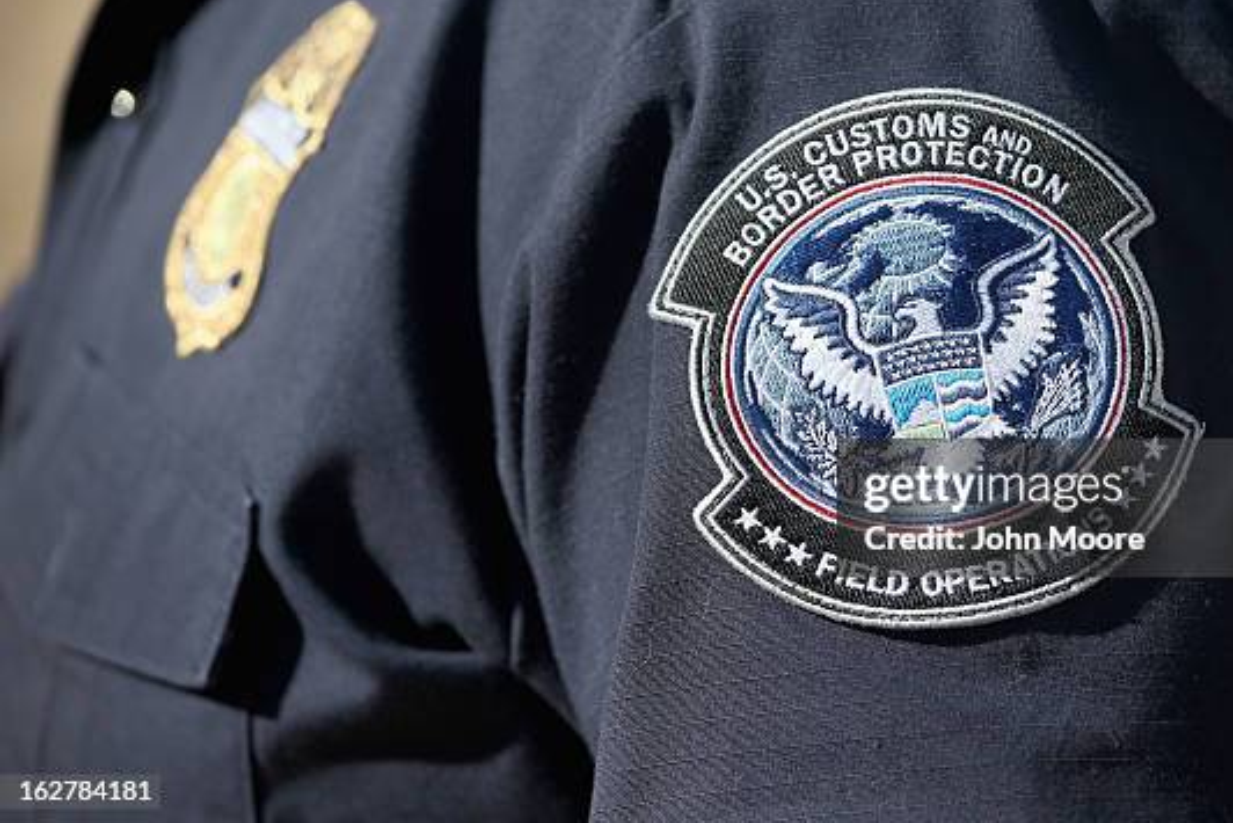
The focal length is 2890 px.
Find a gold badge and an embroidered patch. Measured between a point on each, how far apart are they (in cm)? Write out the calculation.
Gold badge: at (256, 181), depth: about 60.7 cm
Embroidered patch: at (925, 360), depth: about 47.7 cm
Gap across the image: about 13.6 cm
Depth gap = 60.7 - 47.7 = 13.0 cm
Total distance = sqrt(gap across the image^2 + depth gap^2) = sqrt(13.6^2 + 13.0^2) = 18.8 cm
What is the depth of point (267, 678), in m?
0.572
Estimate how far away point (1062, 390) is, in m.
0.476
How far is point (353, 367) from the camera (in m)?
0.553
